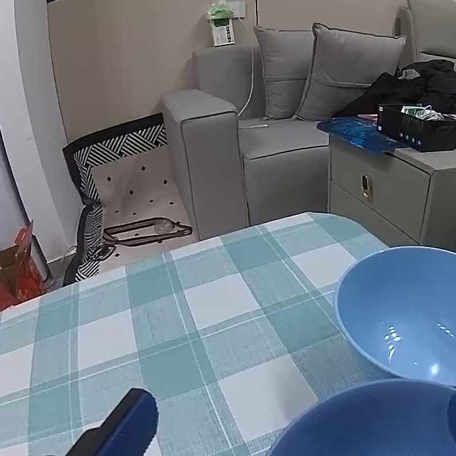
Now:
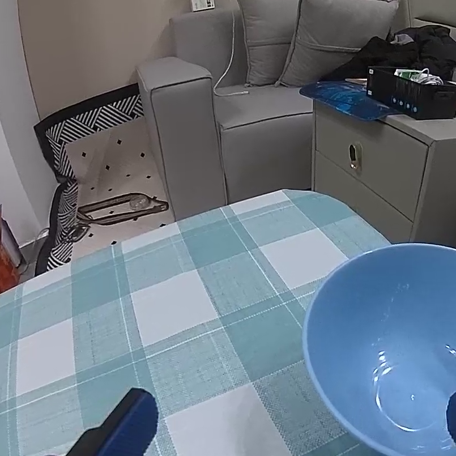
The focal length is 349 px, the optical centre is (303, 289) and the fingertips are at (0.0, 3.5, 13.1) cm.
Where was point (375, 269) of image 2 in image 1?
[385, 265]
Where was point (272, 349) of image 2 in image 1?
[304, 330]
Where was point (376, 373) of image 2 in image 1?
[389, 341]
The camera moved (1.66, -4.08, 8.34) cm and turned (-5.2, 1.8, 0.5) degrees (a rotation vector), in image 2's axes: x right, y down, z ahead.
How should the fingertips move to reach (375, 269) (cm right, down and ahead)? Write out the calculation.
In image 1: (385, 265)
Lens distortion: small
With the camera's turn undone = (385, 265) rotated by (5.2, -1.8, -0.5) degrees = (374, 232)
Shift in y = 232 - 269 = -37 px
Pixels from centre = 232 - 289 = -57 px
Depth = (focal length × move down - pixels from centre × move ahead) / shift = (349 × (-4.08) - (-57) × 8.34) / (-37) = (-1423.92 - (-475.38)) / (-37) = -948.54 / (-37) = 25.6 cm
Right of the camera = (x - centre x) × depth / focal length = (375 - 303) × 25.6 / 349 = 5.3 cm
Down from the camera = (y - centre y) × depth / focal length = (269 - 289) × 25.6 / 349 = -1.5 cm
Offset = (right, down, depth) - fingertips = (5.3, -1.5, 25.6) - (0.0, 3.5, 13.1) = (5.3, -5.0, 12.5) cm
Is that point where the fingertips would close? no
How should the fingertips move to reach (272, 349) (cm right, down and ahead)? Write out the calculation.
In image 1: (304, 330)
Lens distortion: small
With the camera's turn undone = (304, 330) rotated by (5.2, -1.8, -0.5) degrees = (293, 298)
Shift in y = 298 - 349 = -51 px
Pixels from centre = 298 - 289 = 9 px
Depth = (focal length × move down - pixels from centre × move ahead) / shift = (349 × (-4.08) - 9 × 8.34) / (-51) = (-1423.92 - 75.06) / (-51) = -1498.98 / (-51) = 29.4 cm
Right of the camera = (x - centre x) × depth / focal length = (272 - 303) × 29.4 / 349 = -2.6 cm
Down from the camera = (y - centre y) × depth / focal length = (349 - 289) × 29.4 / 349 = 5.1 cm
Offset = (right, down, depth) - fingertips = (-2.6, 5.1, 29.4) - (0.0, 3.5, 13.1) = (-2.6, 1.6, 16.3) cm
Is that point where the fingertips would close? no
